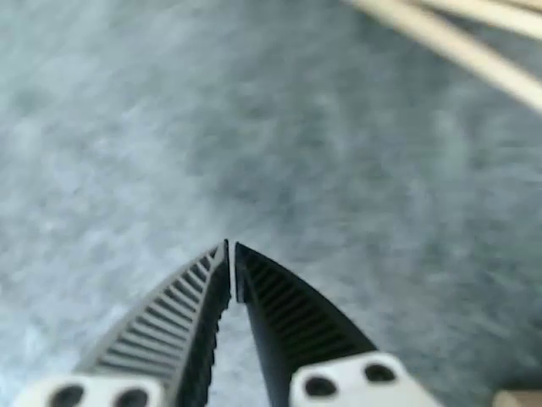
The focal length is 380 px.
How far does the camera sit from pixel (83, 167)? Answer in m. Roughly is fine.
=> 0.12 m.
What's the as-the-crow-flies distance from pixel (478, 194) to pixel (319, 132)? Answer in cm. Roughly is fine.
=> 5 cm.
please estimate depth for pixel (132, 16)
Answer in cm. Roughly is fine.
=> 10 cm.
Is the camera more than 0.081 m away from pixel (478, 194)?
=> Yes.
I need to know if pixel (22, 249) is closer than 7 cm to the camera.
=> No.
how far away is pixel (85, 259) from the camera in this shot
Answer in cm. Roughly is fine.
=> 13 cm.
